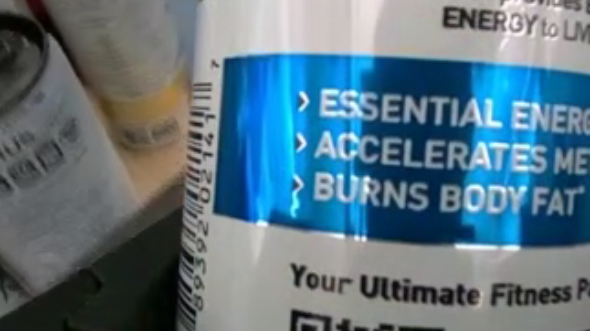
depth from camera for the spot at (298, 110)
6.5 cm
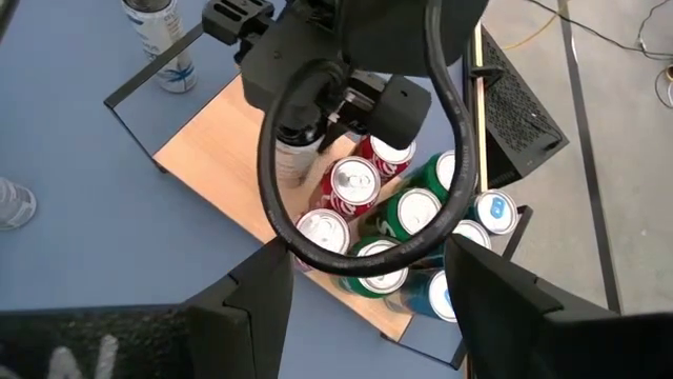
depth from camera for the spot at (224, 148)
45.8 cm
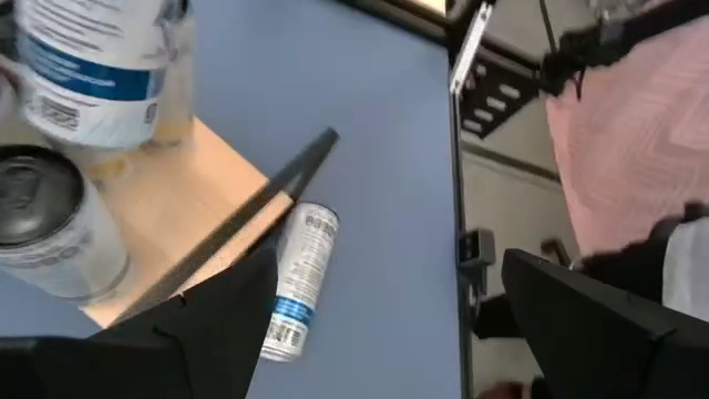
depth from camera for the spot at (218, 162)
38.3 cm
